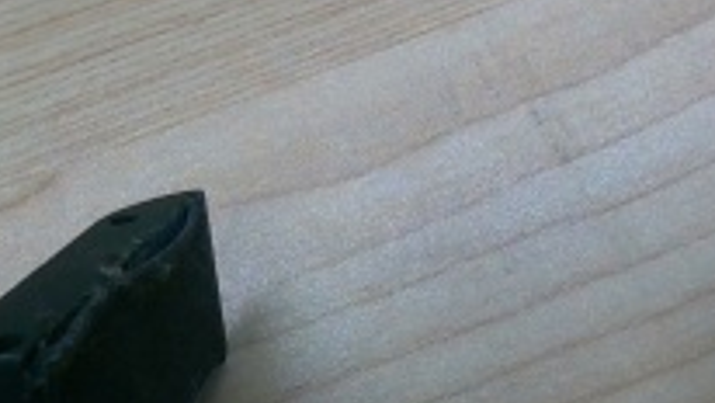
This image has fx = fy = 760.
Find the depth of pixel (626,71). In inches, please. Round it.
5
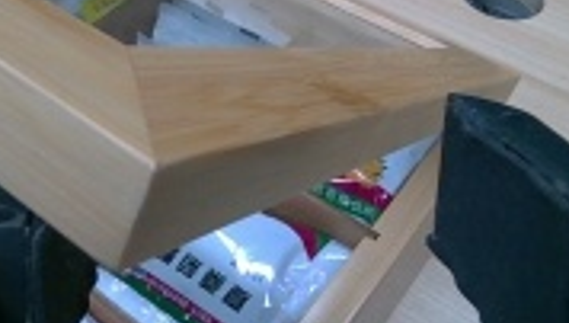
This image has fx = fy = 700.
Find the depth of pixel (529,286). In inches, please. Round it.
3
